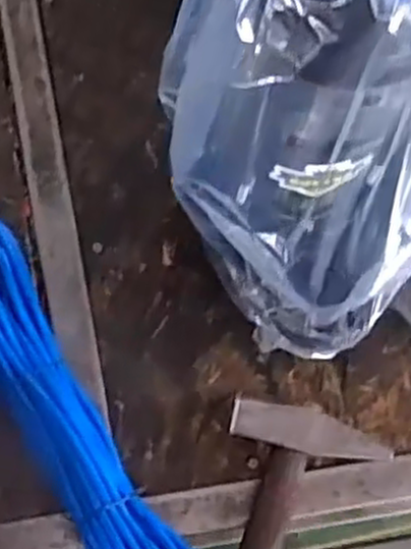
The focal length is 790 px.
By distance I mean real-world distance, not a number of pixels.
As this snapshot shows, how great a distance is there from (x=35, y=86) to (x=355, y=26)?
418 millimetres

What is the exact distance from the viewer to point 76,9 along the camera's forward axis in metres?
0.751

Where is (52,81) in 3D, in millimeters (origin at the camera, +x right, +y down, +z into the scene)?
(-139, -172, 725)

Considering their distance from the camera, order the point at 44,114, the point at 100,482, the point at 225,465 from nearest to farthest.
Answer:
the point at 100,482 → the point at 225,465 → the point at 44,114

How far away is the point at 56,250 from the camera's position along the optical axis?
2.212 feet

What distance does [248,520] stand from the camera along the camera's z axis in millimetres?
607

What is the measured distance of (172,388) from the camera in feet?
2.125

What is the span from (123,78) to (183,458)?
0.344 m

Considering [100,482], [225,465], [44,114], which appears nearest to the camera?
[100,482]

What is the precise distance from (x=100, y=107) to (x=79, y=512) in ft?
1.180

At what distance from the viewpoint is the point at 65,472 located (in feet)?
1.891

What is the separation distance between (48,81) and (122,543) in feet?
1.357

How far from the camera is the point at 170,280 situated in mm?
678

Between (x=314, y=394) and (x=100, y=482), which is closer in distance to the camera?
(x=100, y=482)

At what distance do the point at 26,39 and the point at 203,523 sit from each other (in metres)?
0.459

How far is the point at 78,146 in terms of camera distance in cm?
70.7

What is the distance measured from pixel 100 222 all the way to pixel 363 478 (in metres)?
0.306

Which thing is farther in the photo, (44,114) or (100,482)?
(44,114)

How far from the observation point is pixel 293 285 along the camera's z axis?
56.1 cm

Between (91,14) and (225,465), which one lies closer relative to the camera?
(225,465)

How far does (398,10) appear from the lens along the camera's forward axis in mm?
359

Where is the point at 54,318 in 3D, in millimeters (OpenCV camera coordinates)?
(-127, 37, 651)

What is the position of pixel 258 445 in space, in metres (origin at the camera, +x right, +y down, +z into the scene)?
(0.044, 0.140, 0.639)
